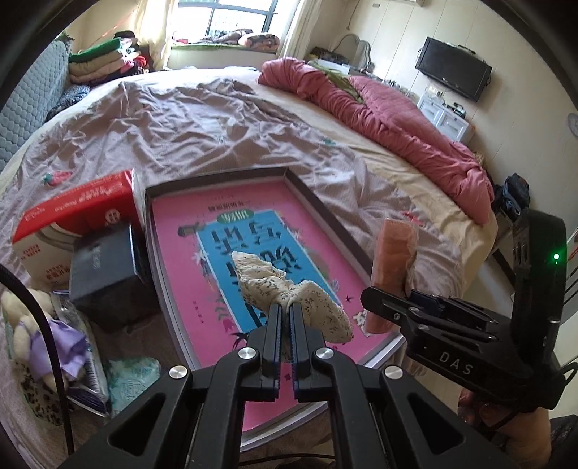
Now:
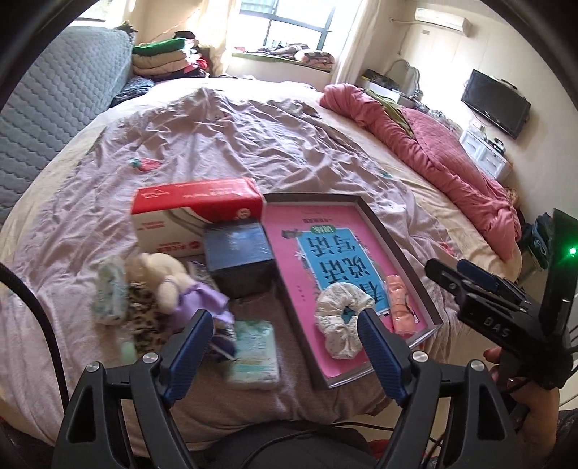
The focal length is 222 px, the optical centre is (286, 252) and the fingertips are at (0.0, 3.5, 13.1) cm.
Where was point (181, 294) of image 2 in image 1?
[32, 339]
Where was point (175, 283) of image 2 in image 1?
[26, 326]
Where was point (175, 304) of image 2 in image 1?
[25, 352]
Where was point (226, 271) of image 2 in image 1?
[91, 298]
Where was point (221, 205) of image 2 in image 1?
[88, 212]
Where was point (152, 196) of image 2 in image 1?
[32, 217]
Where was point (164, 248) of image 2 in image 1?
[51, 274]
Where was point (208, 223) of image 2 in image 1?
[78, 237]
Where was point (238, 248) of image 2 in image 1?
[101, 265]
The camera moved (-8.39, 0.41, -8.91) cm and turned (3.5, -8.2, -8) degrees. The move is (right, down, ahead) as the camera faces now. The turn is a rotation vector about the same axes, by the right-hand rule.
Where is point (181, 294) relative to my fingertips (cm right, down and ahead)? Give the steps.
Match in image 1: (32, 339)
Lens distortion: too large to triangulate
Depth by eye ≈ 17.3 cm
Right of the camera ≈ -9.0 cm
Down from the camera ≈ 3.6 cm
Offset = (right, down, depth) - fingertips = (-9.0, 3.6, 17.3) - (0.0, 3.5, 13.1) = (-9.0, 0.1, 4.2) cm
If I closed now, would that point be between the fingertips? no
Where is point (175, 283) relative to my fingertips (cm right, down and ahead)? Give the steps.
Match in image 1: (26, 326)
Lens distortion: too large to triangulate
Depth by eye ≈ 17.5 cm
Right of the camera ≈ -9.7 cm
Down from the camera ≈ 2.7 cm
Offset = (right, down, depth) - fingertips = (-9.7, 2.7, 17.5) - (0.0, 3.5, 13.1) = (-9.7, -0.8, 4.4) cm
If I closed now, would that point be between the fingertips? no
